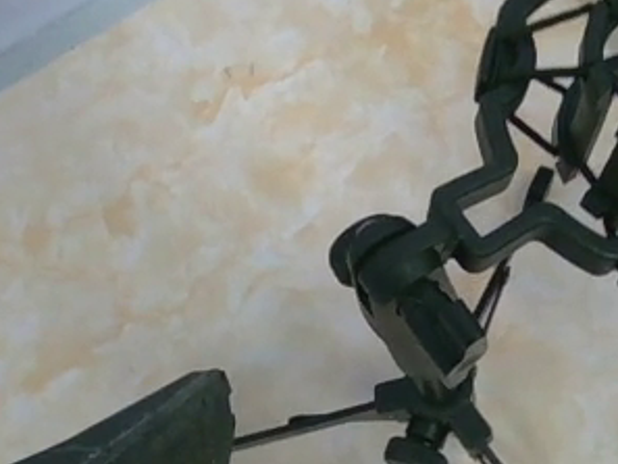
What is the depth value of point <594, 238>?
about 7.3 inches
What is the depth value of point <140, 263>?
about 16.2 inches
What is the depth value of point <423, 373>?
about 7.5 inches
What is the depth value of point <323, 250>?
about 15.6 inches
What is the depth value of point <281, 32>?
about 17.4 inches
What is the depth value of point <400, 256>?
about 7.0 inches
